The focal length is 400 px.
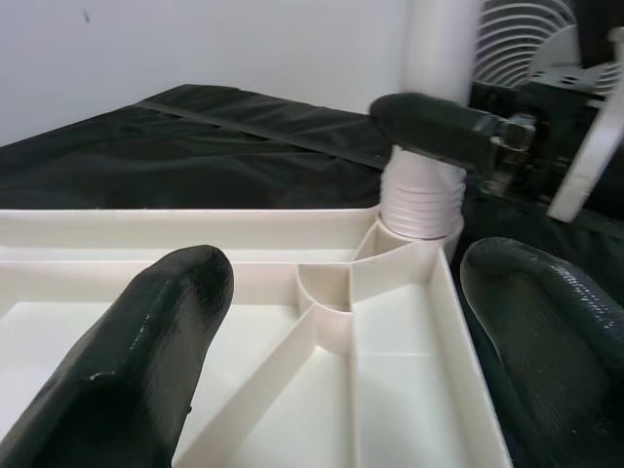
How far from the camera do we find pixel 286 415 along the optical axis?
173 millimetres

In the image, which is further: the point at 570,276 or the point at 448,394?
the point at 448,394

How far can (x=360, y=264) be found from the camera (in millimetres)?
212

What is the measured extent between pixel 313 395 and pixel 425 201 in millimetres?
114

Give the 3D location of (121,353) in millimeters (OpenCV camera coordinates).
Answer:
(-29, 18, 58)

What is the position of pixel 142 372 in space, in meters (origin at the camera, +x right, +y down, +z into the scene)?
(-0.026, 0.021, 0.058)

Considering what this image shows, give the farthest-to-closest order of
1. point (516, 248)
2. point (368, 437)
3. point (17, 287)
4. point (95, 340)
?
point (17, 287) > point (368, 437) > point (516, 248) > point (95, 340)

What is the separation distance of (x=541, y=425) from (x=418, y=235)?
0.15 metres

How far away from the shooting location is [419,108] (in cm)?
17.2

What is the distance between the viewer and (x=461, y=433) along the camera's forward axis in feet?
0.51

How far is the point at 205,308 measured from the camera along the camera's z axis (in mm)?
81

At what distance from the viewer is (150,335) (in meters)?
0.06

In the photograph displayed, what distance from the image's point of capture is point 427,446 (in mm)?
155

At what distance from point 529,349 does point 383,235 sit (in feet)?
0.52

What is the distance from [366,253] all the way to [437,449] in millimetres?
111

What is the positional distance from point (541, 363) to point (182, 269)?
0.226 ft

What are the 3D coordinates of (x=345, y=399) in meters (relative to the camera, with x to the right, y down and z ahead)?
(0.013, 0.075, 0.176)

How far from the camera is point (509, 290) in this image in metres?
0.08

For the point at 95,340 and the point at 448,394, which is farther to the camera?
the point at 448,394

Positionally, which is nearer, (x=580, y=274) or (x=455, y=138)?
(x=580, y=274)

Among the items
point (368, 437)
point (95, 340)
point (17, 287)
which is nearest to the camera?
point (95, 340)

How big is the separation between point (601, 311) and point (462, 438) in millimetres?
115

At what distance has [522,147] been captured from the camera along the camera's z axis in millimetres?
154
